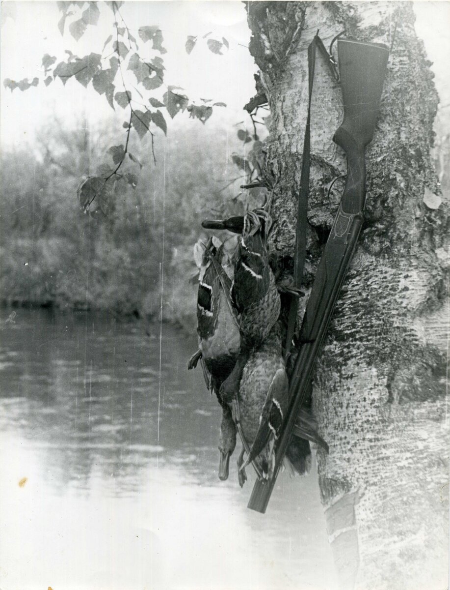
Question: Give me a length estimate for the mallard drake near (218, 335). [centimetres] Round it. Digits only.
Answer: 57

